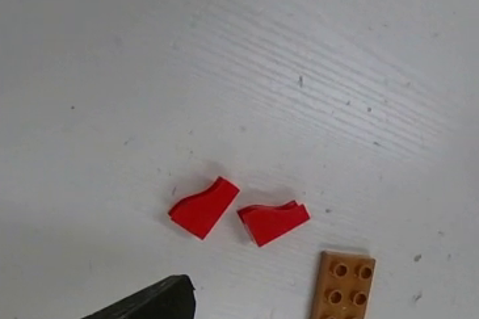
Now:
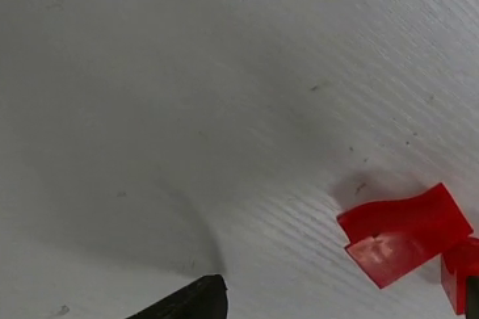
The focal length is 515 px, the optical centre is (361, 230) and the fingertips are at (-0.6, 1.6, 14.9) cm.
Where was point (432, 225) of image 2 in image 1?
[224, 201]
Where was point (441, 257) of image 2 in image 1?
[238, 218]
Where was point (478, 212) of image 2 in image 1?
[251, 188]
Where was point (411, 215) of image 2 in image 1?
[206, 195]
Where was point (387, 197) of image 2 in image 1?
[192, 193]
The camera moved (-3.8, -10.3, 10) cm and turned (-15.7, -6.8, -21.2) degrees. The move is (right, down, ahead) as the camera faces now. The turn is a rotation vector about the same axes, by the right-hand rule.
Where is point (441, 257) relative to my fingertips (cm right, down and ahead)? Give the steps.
Match in image 1: (238, 218)
Lens distortion: small
Without the rotation = (238, 218) rotated by (15.7, 6.8, 21.2) degrees = (335, 42)
Parallax in y = 42 − 257 = -215 px
Pixels from centre = 42 − 230 = -188 px
Depth = (focal length × move down − pixels from centre × move ahead) ÷ parallax = (515 × (-10.3) − (-188) × 10) ÷ (-215) = (-5304.5 − (-1880)) ÷ (-215) = -3424.5 ÷ (-215) = 15.9 cm
Right of the camera = (x − centre x) × depth ÷ focal length = (441 − 361) × 15.9 ÷ 515 = 2.5 cm
Down from the camera = (y − centre y) × depth ÷ focal length = (257 − 230) × 15.9 ÷ 515 = 0.8 cm
Offset = (right, down, depth) − fingertips = (2.5, 0.8, 15.9) − (-0.6, 1.6, 14.9) = (3.1, -0.8, 1.0) cm
Is that point where the fingertips would close? maybe
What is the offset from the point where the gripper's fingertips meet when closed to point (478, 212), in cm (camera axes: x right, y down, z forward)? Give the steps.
Match in image 1: (251, 188)
Lens distortion: small
Without the rotation = (251, 188) rotated by (15.7, 6.8, 21.2) degrees = (358, 15)
Parallax in y = 15 − 212 = -197 px
Pixels from centre = 15 − 230 = -215 px
Depth = (focal length × move down − pixels from centre × move ahead) ÷ parallax = (515 × (-10.3) − (-215) × 10) ÷ (-197) = (-5304.5 − (-2150)) ÷ (-197) = -3154.5 ÷ (-197) = 16.0 cm
Right of the camera = (x − centre x) × depth ÷ focal length = (478 − 361) × 16.0 ÷ 515 = 3.6 cm
Down from the camera = (y − centre y) × depth ÷ focal length = (212 − 230) × 16.0 ÷ 515 = -0.6 cm
Offset = (right, down, depth) − fingertips = (3.6, -0.6, 16.0) − (-0.6, 1.6, 14.9) = (4.2, -2.2, 1.1) cm
Is that point where the fingertips would close? no
